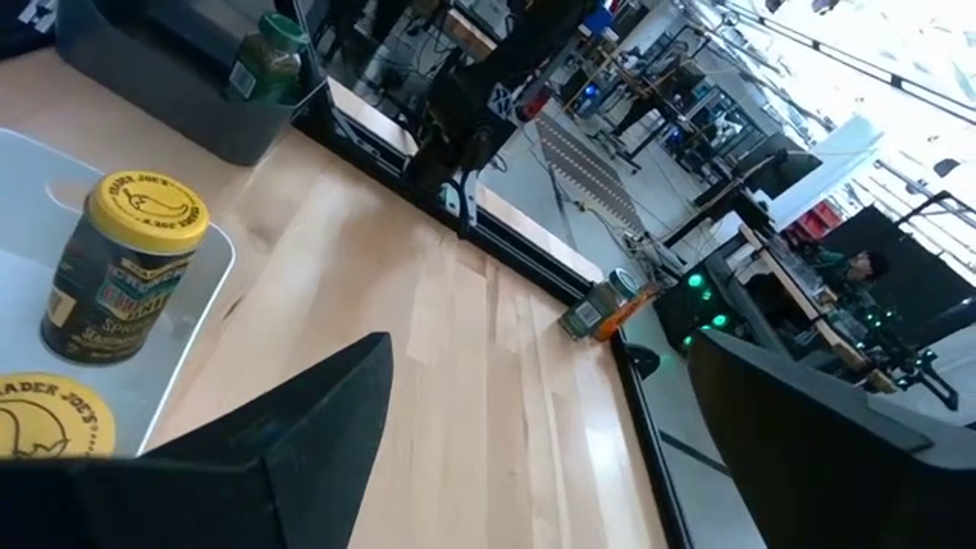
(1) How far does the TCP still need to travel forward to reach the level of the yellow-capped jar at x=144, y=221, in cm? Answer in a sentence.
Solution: The along-axis distance from the fingertips to the yellow-capped jar at x=144, y=221 works out to 12.7 cm.
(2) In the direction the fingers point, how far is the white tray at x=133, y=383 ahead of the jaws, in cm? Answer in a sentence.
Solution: The forward distance from the fingertips along the tool axis to the white tray at x=133, y=383 is 14.6 cm.
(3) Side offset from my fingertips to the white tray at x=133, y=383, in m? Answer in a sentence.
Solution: Laterally, the white tray at x=133, y=383 lies away from the gripper tips by 0.213 m to the left.
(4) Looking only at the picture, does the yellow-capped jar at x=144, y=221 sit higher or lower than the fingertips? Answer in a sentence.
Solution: In the picture, the yellow-capped jar at x=144, y=221 appears higher than the fingertips.
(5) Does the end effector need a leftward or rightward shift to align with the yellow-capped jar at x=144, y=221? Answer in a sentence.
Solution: Horizontally, the yellow-capped jar at x=144, y=221 is offset from the gripper to the left.
